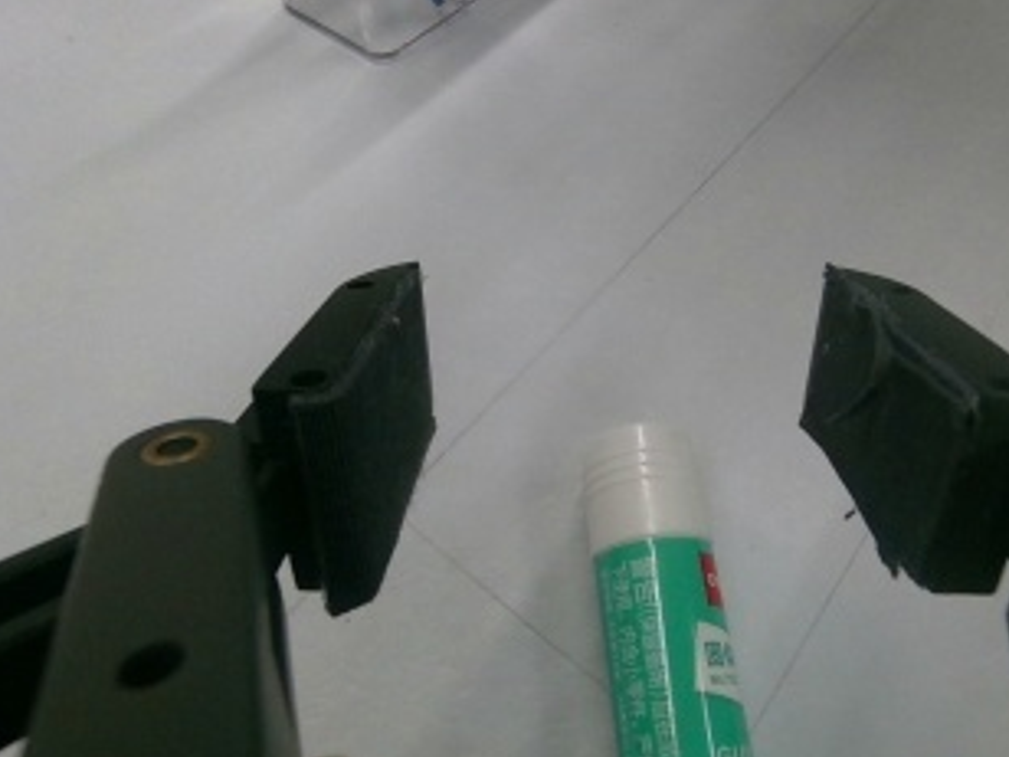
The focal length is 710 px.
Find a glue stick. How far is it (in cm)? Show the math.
Position in the image: (663, 611)
Endpoints: (601, 614), (721, 597)
Size in pixels = √((721 - 601)² + (614 - 597)²) = 121 px
Physical size ≈ 2.3 cm
Depth = focal length · physical size / size in pixels = 710 · 2.3 / 121 = 13.5 cm
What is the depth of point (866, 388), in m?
0.096
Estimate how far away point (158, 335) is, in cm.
19.3
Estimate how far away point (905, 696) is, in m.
0.149
